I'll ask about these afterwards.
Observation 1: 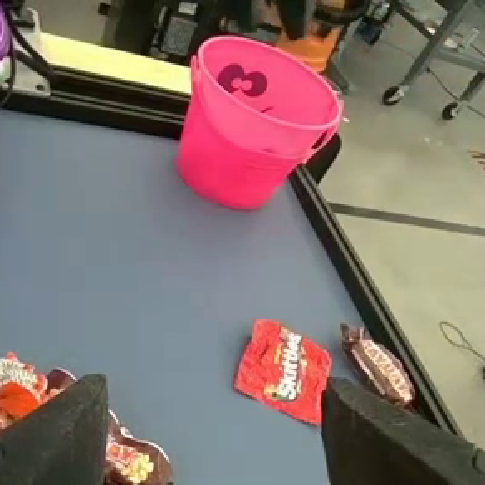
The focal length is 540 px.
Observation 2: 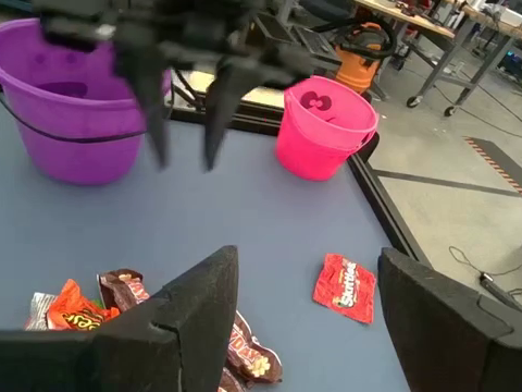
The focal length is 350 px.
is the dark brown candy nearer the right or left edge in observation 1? right
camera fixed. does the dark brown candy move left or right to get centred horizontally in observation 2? right
